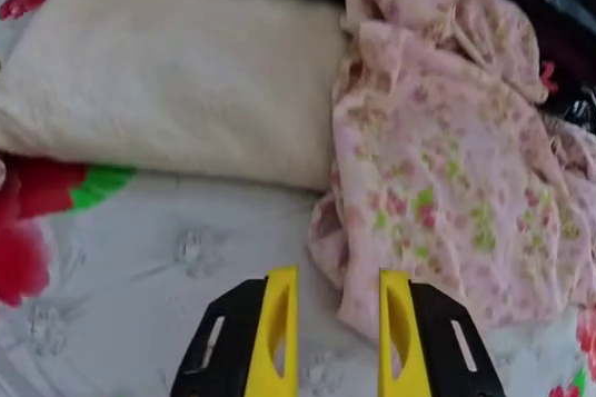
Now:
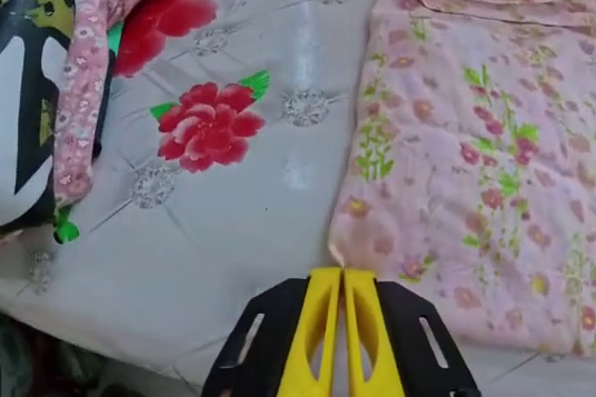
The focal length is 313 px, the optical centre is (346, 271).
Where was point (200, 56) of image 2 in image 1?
[39, 355]
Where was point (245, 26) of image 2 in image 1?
[85, 310]
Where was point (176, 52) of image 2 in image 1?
[11, 338]
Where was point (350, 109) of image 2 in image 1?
out of view
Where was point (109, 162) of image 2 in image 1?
out of view
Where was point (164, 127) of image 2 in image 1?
out of view
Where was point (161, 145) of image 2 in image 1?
out of view
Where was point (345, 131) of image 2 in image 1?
out of view
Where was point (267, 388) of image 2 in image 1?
on the gripper
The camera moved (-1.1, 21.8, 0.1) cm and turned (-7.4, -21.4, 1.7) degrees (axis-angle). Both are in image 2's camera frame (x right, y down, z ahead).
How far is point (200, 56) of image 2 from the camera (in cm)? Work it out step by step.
In image 1: (39, 355)
Lens distortion: too large to triangulate
Depth by eye ~ 21.0 cm
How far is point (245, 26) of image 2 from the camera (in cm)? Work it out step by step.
In image 1: (85, 310)
Lens distortion: too large to triangulate
Depth by eye ~ 21.5 cm
